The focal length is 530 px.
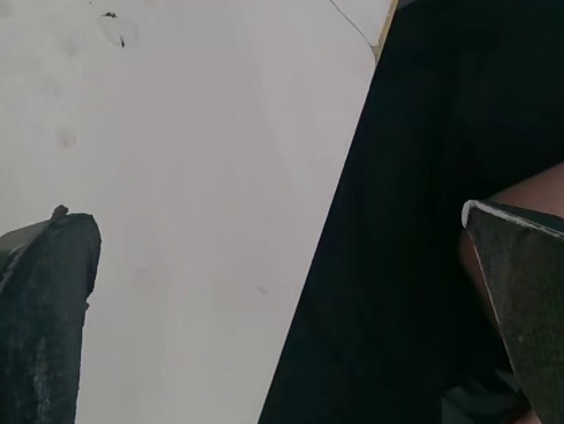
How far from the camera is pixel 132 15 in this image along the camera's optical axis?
0.698 ft

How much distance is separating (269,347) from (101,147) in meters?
0.112

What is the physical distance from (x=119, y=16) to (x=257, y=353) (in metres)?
0.152

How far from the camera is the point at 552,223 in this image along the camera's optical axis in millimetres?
83

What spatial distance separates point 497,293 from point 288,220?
167mm

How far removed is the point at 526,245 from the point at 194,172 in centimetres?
15.8

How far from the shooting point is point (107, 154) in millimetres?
194

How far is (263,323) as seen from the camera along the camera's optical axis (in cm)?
23.7

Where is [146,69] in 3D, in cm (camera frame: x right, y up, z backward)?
(-5.6, 5.9, -21.4)

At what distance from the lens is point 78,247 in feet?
0.295

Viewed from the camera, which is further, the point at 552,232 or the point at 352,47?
the point at 352,47

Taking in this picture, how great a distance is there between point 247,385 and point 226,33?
0.527ft

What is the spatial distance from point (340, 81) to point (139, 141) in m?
0.151

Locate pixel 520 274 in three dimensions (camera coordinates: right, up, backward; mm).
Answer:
(37, -10, -88)

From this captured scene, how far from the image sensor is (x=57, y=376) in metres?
0.076

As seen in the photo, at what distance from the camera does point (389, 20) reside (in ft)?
1.235

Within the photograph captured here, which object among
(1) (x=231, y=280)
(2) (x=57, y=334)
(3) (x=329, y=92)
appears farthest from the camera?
(3) (x=329, y=92)

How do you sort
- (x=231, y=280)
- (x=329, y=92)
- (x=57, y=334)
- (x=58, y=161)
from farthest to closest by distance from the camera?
(x=329, y=92)
(x=231, y=280)
(x=58, y=161)
(x=57, y=334)

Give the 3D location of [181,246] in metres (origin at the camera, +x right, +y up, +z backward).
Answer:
(-0.040, -0.013, -0.212)

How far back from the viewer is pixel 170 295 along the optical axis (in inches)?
8.02

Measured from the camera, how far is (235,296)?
0.228 m

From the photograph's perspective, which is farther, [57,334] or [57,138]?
[57,138]

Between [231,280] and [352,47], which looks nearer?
[231,280]
